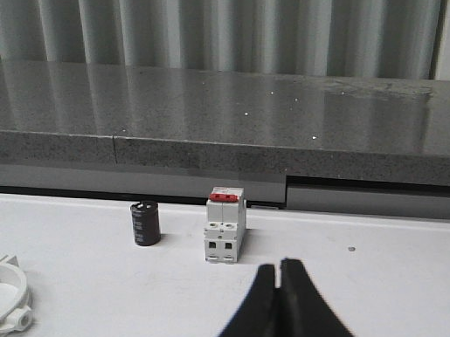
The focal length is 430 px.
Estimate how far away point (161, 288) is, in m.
0.434
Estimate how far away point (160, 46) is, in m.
1.096
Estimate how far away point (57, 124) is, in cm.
60.8
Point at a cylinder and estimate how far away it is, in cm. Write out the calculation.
Position in the image: (144, 211)
Edge pixels: (143, 201), (147, 245)
Size in the image = √((147 - 143)² + (245 - 201)²) = 44 px
Real size ≈ 5.2 cm
Depth = focal length × real size / size in the image = 430 × 5.2 / 44 = 50.8 cm
